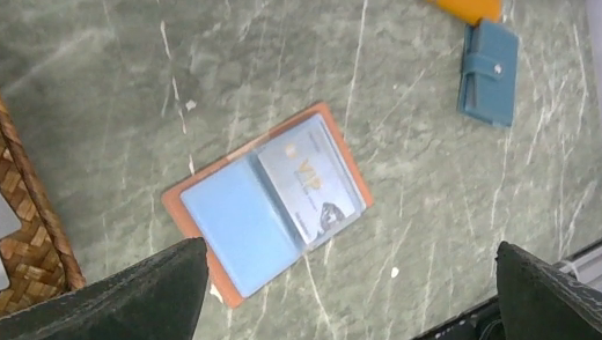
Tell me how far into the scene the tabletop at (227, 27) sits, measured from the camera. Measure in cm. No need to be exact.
41 cm
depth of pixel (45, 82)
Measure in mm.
347 mm
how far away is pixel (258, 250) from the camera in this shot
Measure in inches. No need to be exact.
16 in
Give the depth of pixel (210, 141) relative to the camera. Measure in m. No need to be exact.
0.40 m
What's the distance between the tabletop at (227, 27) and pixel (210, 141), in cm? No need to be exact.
9 cm
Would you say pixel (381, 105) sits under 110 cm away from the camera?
yes
